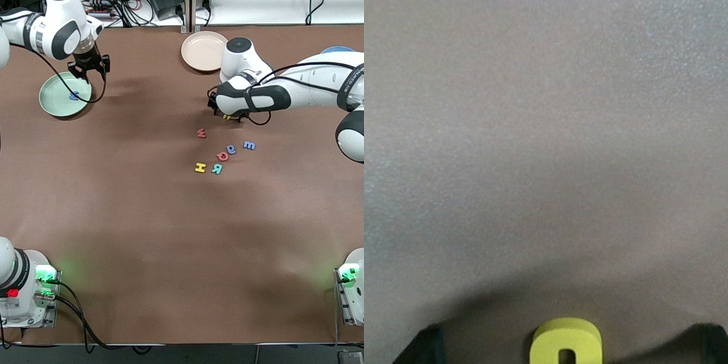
| depth at the yellow letter at column 566, row 338 | 138 mm |
